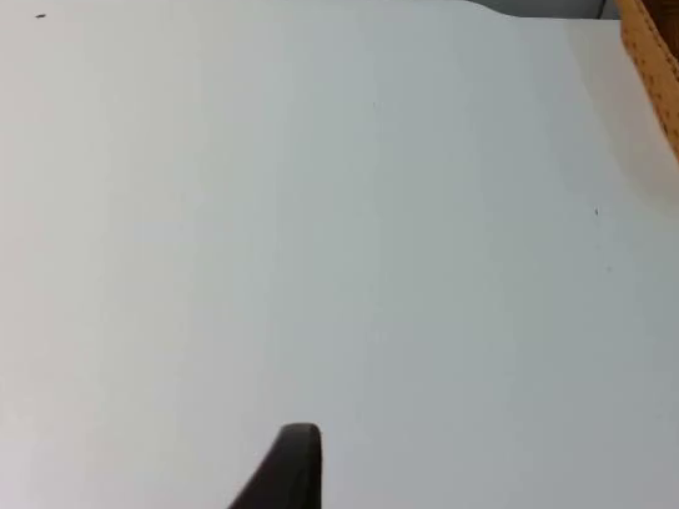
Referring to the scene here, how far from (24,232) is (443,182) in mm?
306

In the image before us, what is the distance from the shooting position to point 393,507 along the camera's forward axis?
1.364 ft

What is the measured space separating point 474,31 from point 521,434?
435 millimetres

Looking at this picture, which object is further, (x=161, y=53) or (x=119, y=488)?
(x=161, y=53)

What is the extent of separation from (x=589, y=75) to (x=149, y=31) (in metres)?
0.406

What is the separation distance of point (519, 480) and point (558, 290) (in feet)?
0.484

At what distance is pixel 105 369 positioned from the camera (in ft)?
1.532

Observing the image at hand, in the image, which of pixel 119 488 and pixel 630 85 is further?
pixel 630 85

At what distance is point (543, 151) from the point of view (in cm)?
62.2

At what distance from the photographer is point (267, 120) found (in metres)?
0.635

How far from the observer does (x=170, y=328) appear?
0.489 m

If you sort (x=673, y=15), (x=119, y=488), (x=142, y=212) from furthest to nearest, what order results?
(x=673, y=15) → (x=142, y=212) → (x=119, y=488)

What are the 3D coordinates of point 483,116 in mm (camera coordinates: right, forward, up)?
(123, 650, 117)

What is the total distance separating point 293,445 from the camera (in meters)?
0.105

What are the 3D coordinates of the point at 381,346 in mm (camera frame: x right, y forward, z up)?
(27, 485, -58)

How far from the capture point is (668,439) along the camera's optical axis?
449mm

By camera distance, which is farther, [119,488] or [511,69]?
[511,69]

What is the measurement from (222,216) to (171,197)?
0.043 m

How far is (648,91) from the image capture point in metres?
0.666

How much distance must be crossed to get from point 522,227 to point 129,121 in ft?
1.060

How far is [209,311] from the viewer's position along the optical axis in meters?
0.499

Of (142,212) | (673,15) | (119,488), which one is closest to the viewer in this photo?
(119,488)

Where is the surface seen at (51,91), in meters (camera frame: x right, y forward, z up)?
(-0.239, 0.648, 0.135)
